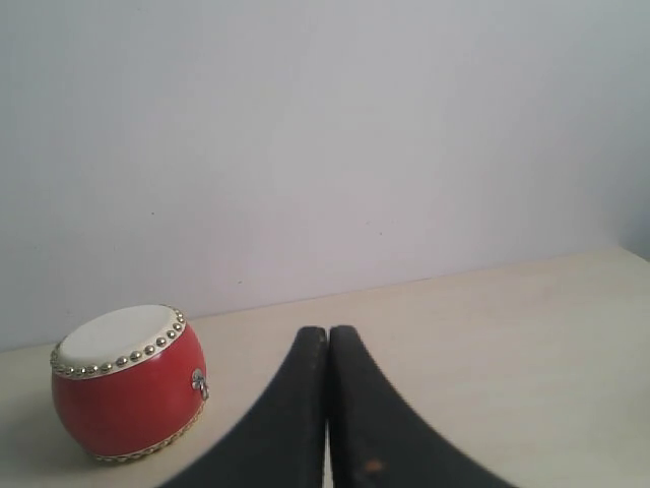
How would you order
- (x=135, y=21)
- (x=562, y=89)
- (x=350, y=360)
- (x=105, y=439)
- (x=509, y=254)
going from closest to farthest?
1. (x=350, y=360)
2. (x=105, y=439)
3. (x=135, y=21)
4. (x=562, y=89)
5. (x=509, y=254)

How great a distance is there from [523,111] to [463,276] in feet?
0.75

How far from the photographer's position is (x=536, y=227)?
670mm

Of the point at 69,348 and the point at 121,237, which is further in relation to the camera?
the point at 121,237

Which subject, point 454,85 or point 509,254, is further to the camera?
point 509,254

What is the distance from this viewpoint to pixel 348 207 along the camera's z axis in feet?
2.10

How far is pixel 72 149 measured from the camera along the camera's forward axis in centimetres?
59.4

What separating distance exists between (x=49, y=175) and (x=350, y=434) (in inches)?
24.89

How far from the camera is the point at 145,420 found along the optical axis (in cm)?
43.4

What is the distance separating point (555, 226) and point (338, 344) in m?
0.64

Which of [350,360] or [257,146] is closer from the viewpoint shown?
[350,360]

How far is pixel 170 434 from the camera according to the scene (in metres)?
0.45

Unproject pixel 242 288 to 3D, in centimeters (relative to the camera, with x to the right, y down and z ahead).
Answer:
(-11.1, 8.7, 68.1)

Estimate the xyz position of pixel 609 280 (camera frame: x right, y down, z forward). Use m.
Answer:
(0.351, 0.068, 0.620)

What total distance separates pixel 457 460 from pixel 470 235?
628 mm

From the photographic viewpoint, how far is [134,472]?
437 mm

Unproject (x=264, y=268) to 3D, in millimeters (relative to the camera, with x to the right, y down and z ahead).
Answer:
(-79, 60, 670)

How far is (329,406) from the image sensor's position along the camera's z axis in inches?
4.00

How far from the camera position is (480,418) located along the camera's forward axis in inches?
16.90

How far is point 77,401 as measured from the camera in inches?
16.76

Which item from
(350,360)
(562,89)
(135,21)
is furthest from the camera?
(562,89)

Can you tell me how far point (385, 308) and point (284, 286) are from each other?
14.1 centimetres

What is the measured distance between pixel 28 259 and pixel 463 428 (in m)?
0.56
